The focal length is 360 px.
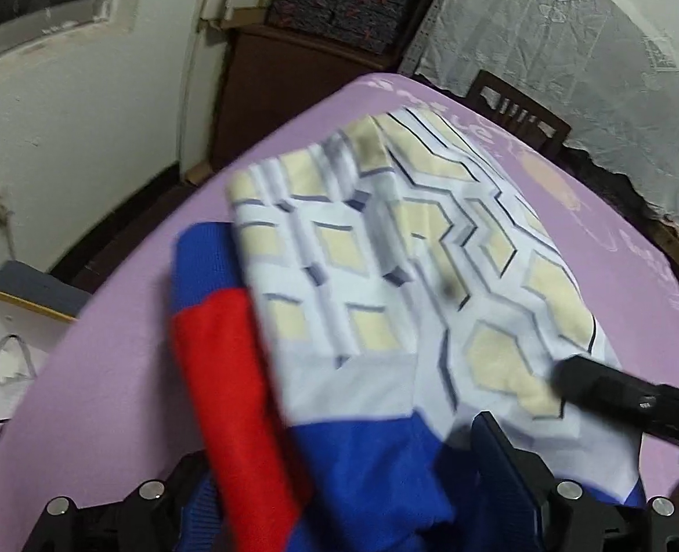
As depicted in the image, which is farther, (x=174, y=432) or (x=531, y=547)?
(x=174, y=432)

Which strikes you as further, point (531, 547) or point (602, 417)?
point (602, 417)

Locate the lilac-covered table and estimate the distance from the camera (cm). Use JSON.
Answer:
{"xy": [87, 395], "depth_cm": 12.2}

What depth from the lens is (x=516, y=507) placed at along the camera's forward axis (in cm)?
6.6

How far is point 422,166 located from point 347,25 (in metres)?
1.378

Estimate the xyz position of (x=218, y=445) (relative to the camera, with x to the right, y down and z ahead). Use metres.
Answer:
(-0.034, 0.045, 0.085)

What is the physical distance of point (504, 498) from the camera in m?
0.073

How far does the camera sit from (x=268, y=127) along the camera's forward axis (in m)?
1.371

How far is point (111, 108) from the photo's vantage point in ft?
2.718

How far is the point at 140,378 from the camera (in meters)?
0.137

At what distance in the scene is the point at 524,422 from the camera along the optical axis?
10.3cm

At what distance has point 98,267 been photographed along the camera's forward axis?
3.364 ft

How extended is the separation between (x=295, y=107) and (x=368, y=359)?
1379 millimetres

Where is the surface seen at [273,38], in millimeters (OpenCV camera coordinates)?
(-261, -910, 1122)

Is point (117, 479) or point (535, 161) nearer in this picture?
point (117, 479)

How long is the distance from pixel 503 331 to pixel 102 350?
6.90 inches

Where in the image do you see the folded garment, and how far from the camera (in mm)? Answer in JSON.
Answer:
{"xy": [406, 302], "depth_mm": 126}

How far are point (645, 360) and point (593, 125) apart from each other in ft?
3.516

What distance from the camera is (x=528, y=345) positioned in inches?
4.74
